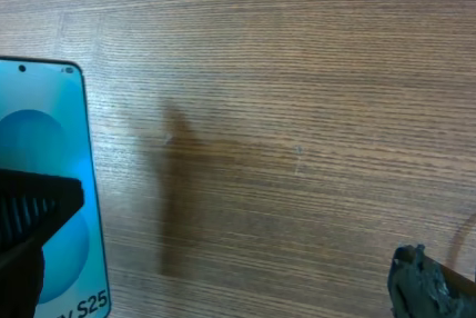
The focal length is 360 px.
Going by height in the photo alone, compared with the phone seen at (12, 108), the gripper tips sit lower.
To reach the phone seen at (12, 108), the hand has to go left.
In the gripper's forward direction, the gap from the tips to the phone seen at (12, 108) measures 0.080 metres.
